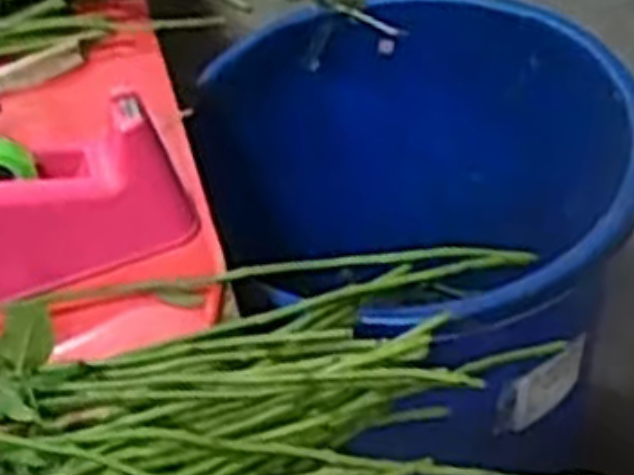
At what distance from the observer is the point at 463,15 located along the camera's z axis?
1.426m

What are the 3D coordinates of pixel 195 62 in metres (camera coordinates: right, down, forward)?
(-0.141, -0.204, 1.485)

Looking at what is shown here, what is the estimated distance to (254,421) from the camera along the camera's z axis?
0.730 m

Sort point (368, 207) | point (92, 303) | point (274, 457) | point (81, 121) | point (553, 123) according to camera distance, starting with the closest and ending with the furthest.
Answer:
1. point (274, 457)
2. point (92, 303)
3. point (81, 121)
4. point (553, 123)
5. point (368, 207)

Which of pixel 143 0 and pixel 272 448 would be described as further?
pixel 143 0

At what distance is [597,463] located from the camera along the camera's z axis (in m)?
1.606

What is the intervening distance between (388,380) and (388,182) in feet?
3.090

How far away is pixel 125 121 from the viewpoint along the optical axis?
0.836 m

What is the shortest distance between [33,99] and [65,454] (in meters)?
0.414

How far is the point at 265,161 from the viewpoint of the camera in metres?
1.628

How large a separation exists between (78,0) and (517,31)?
542mm

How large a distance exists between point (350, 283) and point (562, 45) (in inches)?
25.79

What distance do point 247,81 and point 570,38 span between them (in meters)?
0.391

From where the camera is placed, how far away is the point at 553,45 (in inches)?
55.96

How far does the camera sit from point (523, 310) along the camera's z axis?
1.100 m

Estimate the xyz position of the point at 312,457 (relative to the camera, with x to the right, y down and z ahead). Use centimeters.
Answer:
(-0.3, 12.6, 71.9)

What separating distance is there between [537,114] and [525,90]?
0.036m

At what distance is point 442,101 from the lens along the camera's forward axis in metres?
1.544

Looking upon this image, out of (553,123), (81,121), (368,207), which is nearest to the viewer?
(81,121)

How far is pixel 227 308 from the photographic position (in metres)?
0.856

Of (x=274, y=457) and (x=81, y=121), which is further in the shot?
(x=81, y=121)

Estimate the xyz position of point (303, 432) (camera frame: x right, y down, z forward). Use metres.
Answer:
(-0.008, 0.113, 0.727)

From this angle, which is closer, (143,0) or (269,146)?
(143,0)
